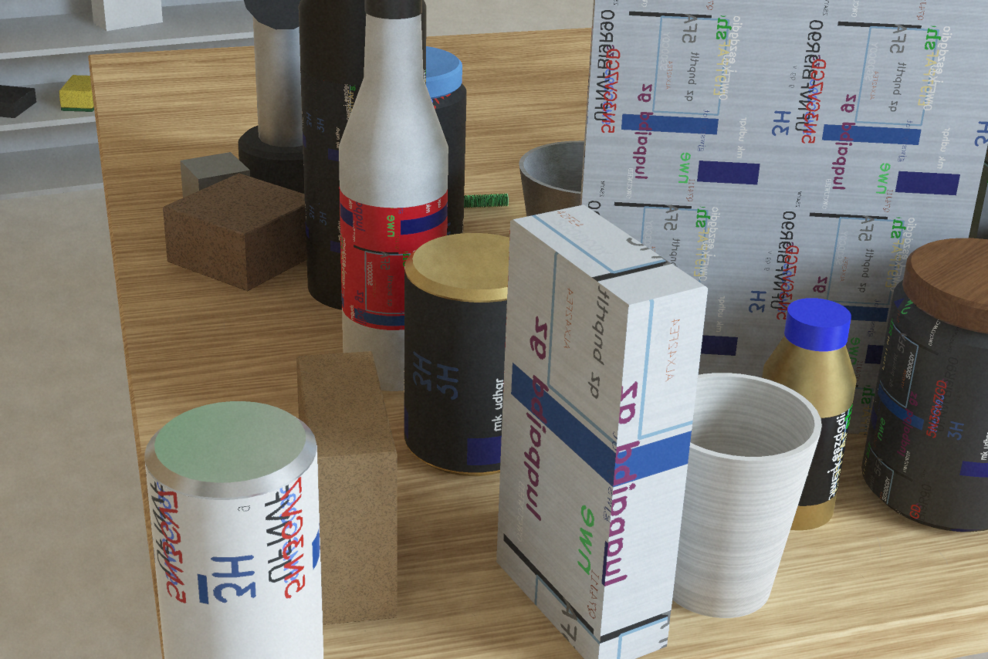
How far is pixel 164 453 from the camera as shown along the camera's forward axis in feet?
1.819

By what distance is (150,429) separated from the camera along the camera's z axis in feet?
2.600

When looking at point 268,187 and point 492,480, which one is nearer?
point 492,480

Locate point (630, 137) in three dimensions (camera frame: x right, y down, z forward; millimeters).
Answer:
(69, -97, 735)

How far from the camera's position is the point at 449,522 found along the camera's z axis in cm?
72.6

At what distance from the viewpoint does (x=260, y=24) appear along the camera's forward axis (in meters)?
1.030

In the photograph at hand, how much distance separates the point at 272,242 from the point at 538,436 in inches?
14.50

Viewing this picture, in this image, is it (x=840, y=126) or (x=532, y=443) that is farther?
(x=840, y=126)

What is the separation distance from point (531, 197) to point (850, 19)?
0.919 feet

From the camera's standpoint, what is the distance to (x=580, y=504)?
0.612 m

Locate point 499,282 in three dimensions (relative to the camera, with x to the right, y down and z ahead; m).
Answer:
(0.002, -0.023, 0.718)

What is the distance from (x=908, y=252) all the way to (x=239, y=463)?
0.385m

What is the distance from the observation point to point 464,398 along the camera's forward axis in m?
0.736

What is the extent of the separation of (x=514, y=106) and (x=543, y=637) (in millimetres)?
695

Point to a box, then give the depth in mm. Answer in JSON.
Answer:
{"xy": [352, 484], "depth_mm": 621}

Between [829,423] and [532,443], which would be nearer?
[532,443]

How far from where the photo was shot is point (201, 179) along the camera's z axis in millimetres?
1004

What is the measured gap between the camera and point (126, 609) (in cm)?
164.9
